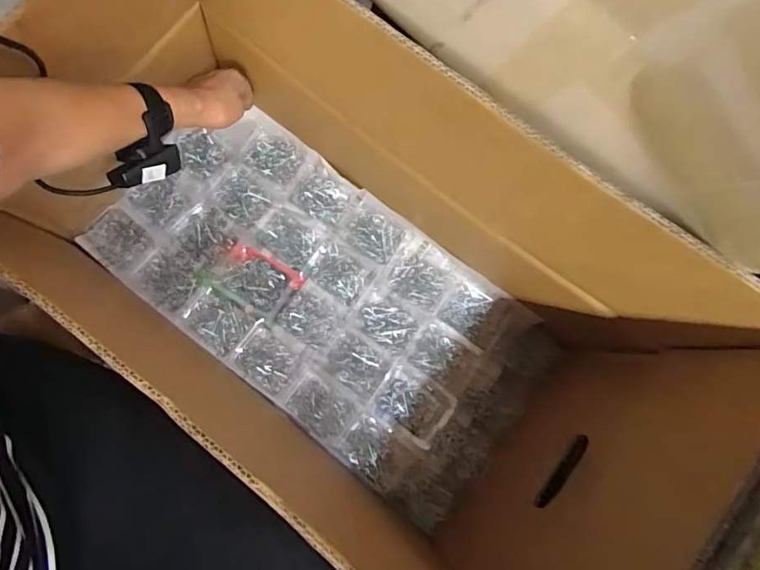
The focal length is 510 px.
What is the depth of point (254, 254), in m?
0.651
